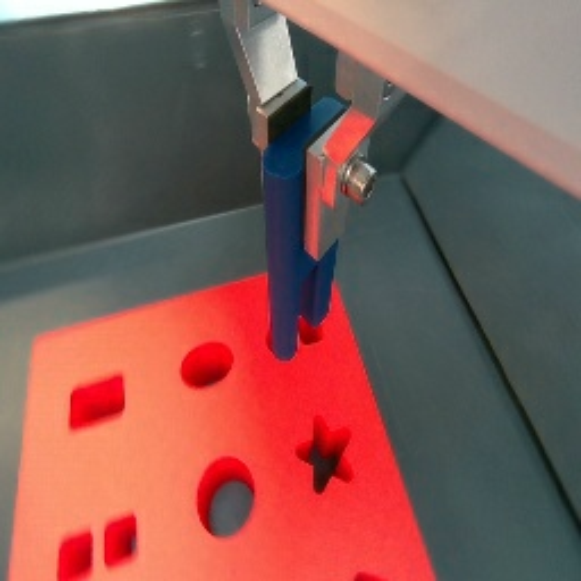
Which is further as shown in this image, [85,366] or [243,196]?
[243,196]

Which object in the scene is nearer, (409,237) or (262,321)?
(262,321)

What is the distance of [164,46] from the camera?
0.294 metres

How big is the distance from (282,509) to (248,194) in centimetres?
24.5

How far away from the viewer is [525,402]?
289 millimetres

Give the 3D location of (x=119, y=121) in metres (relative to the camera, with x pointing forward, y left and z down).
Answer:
(0.310, 0.145, -0.112)

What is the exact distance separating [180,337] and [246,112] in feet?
0.579

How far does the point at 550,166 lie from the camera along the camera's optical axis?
0.203 ft

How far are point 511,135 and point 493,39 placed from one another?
0.042ft

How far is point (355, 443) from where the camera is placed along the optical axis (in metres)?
0.232

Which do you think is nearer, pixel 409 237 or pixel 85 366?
pixel 85 366

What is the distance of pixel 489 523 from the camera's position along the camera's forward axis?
0.852 ft

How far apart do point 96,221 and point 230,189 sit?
0.134 meters

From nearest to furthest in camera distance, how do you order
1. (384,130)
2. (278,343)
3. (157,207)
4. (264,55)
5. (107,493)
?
(264,55)
(278,343)
(107,493)
(157,207)
(384,130)

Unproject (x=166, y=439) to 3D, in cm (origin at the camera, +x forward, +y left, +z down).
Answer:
(22.9, 7.6, 7.2)

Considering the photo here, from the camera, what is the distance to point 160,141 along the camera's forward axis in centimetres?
32.9

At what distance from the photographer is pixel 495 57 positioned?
6.1cm

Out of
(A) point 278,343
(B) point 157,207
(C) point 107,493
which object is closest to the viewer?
(A) point 278,343

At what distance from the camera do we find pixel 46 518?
206 mm

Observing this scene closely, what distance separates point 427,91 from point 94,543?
236mm

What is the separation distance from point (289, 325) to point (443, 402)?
0.621 feet

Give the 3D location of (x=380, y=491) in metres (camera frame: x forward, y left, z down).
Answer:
(0.220, -0.060, 0.094)

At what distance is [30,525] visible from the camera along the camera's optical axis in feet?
0.672
